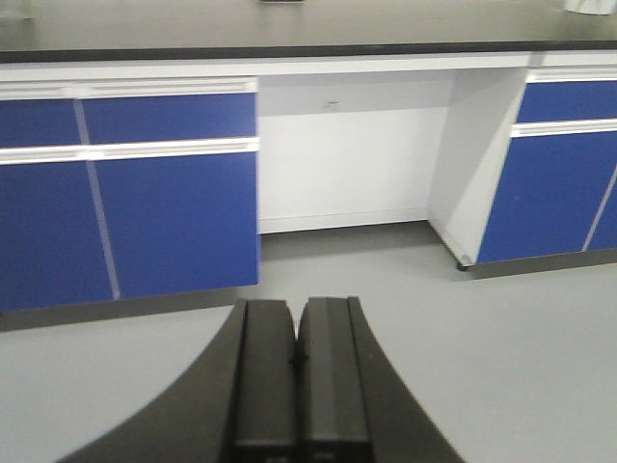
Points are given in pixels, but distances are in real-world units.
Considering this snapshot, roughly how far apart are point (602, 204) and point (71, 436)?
158.0 centimetres

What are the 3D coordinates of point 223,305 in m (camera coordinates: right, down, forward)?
(-0.216, 0.284, 1.431)

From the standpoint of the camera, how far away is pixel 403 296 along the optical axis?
1.485 m

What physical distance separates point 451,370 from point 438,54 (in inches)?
30.95

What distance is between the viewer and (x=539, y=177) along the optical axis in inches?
54.04

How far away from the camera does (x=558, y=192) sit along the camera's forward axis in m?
1.415

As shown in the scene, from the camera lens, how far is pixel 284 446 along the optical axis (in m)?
0.077

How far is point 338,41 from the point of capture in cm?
107.8

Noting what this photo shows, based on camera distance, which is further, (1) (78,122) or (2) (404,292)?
(2) (404,292)

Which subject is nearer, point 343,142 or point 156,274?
point 156,274

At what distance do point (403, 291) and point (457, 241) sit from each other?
27.1cm

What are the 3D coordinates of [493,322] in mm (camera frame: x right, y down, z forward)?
(575, 325, 1388)

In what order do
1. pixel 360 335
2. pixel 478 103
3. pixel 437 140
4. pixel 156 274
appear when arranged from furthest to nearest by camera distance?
pixel 437 140 → pixel 478 103 → pixel 156 274 → pixel 360 335

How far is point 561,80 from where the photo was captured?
48.30 inches

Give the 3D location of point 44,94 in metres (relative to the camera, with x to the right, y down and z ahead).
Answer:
(-0.519, -0.242, 0.998)

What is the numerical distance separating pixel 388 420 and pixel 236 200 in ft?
3.802

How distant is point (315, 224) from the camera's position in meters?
1.746

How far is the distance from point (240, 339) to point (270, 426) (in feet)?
0.083

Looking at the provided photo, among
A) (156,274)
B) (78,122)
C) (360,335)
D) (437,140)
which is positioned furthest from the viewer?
(437,140)

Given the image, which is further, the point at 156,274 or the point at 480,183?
the point at 480,183

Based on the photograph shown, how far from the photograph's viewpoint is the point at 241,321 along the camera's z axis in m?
0.110

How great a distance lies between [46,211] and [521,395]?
3.996 feet

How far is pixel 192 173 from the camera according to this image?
115.9 cm
